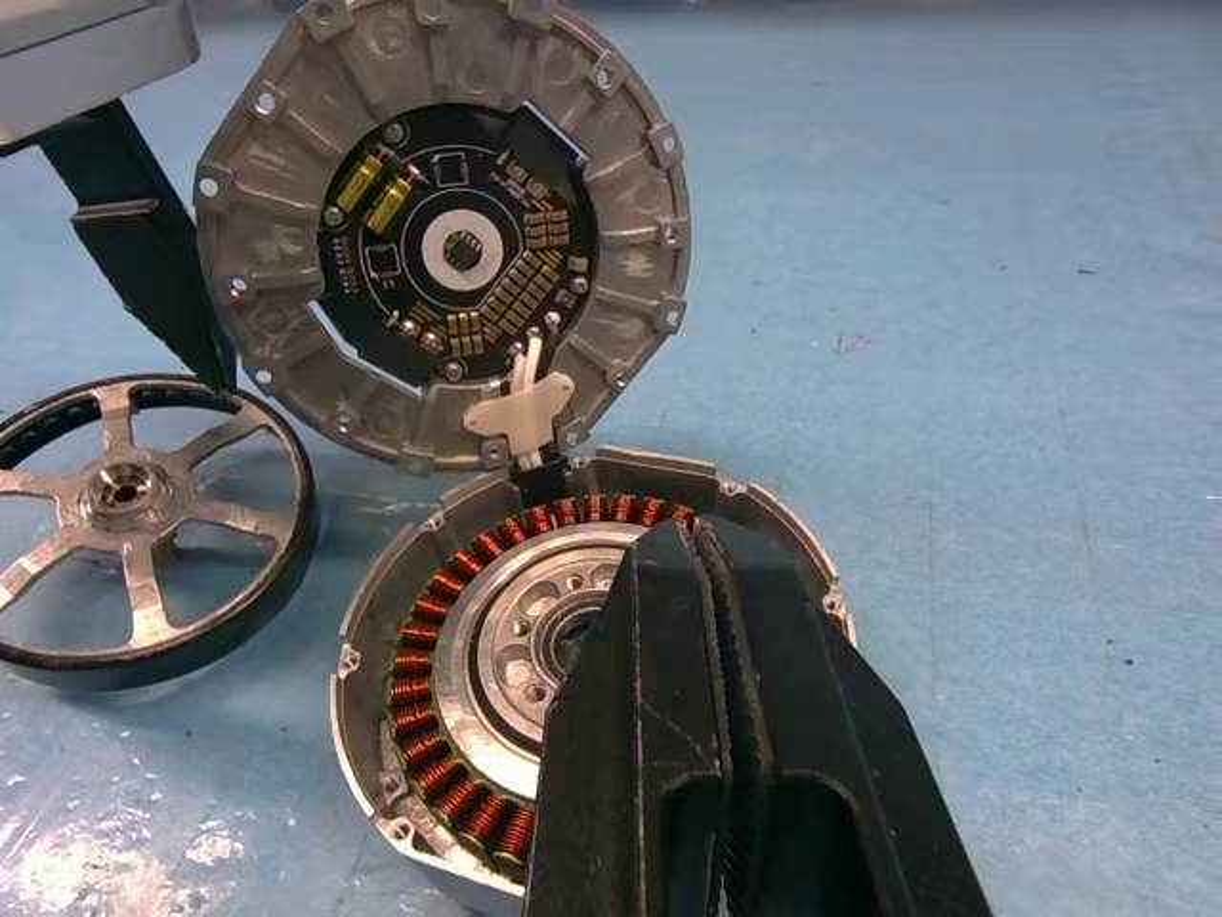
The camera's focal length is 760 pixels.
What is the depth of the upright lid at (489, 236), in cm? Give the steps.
Actual size ~ 9.3 cm
Edges: (201, 236), (688, 236)
Apparent size = 688 - 201 = 487 px
Distance = focal length * actual size / apparent size = 760 * 9.3 / 487 = 14.5 cm
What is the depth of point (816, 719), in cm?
6.3
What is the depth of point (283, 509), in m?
0.213
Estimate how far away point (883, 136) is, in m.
0.344
